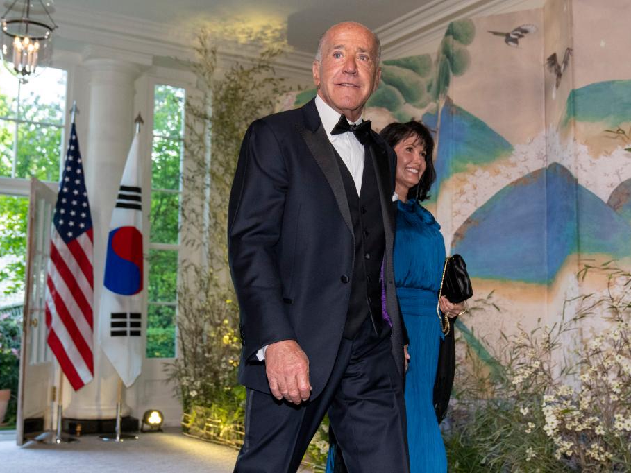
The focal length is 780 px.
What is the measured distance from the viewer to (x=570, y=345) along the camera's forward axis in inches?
163

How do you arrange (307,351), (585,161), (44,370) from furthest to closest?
(44,370), (585,161), (307,351)

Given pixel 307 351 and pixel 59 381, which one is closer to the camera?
pixel 307 351

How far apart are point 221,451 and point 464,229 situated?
89.5 inches

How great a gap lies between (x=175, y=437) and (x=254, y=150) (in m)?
4.79

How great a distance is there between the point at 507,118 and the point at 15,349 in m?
5.92

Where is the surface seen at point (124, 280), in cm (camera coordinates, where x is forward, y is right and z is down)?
(598, -147, 34)

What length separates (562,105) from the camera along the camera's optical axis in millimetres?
4417

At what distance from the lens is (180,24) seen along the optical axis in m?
6.55

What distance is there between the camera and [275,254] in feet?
5.49

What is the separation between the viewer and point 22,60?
4.25 m

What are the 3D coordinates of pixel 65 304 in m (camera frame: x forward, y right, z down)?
(5.79, -1.86, 0.50)

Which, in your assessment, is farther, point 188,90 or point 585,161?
point 188,90

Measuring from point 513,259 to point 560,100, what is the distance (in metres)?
0.97

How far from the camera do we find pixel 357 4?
20.1 feet

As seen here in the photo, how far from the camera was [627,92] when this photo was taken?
4.07m

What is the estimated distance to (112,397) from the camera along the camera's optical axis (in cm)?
625

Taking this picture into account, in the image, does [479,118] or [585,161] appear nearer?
[585,161]

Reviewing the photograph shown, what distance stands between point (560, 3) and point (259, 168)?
3387mm

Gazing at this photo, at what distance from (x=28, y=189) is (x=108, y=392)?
5.88 feet

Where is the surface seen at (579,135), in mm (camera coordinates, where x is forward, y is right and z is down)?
(4170, 1422, -545)

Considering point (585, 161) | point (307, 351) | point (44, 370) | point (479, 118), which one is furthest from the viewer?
point (44, 370)

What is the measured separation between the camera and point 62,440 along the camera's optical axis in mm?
5744
